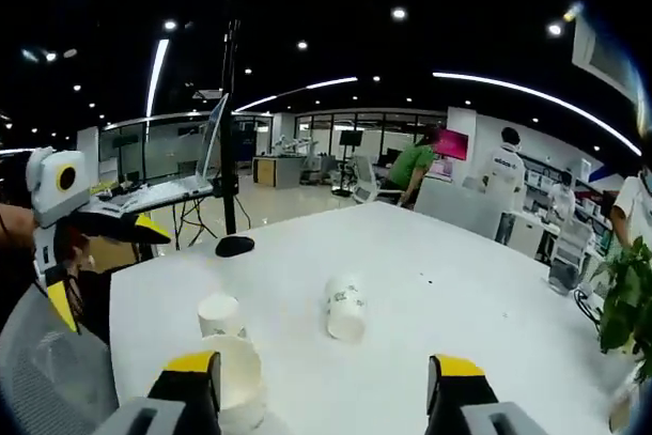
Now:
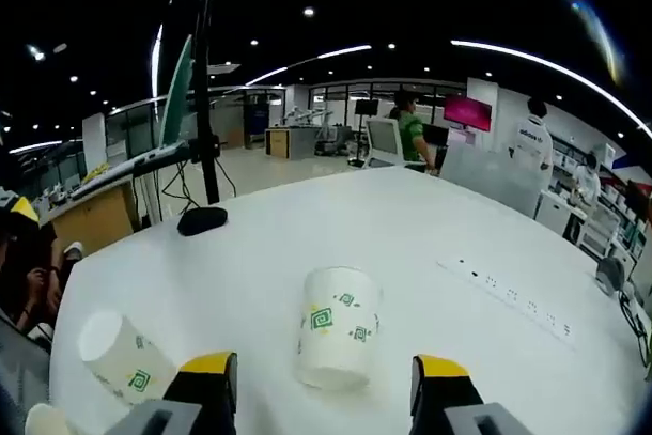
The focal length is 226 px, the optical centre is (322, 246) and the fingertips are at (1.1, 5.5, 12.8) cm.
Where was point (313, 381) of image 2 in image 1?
[336, 333]
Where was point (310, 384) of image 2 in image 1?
[334, 335]
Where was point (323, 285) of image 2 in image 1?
[339, 281]
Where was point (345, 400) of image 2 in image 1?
[354, 346]
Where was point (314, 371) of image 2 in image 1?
[338, 323]
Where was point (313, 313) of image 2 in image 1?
[334, 294]
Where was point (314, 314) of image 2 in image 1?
[335, 295]
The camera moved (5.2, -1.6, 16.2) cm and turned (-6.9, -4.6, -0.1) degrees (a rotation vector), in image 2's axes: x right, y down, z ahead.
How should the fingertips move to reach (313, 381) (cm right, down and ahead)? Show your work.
In image 1: (336, 333)
Lens distortion: too large to triangulate
Depth by eye ≈ 14.5 cm
Right of the camera ≈ -0.6 cm
Down from the camera ≈ 9.9 cm
From the fingertips = (right, down, depth) − fingertips = (-0.6, 9.9, 14.5) − (1.1, 5.5, 12.8) = (-1.7, 4.4, 1.7) cm
Is that point where the fingertips would close? no
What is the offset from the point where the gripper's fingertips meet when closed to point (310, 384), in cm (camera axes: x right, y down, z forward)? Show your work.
In image 1: (334, 335)
Lens distortion: too large to triangulate
Depth by eye ≈ 15.2 cm
Right of the camera ≈ -0.9 cm
Down from the camera ≈ 10.7 cm
From the fingertips = (right, down, depth) − fingertips = (-0.9, 10.7, 15.2) − (1.1, 5.5, 12.8) = (-2.0, 5.2, 2.4) cm
Is that point where the fingertips would close? no
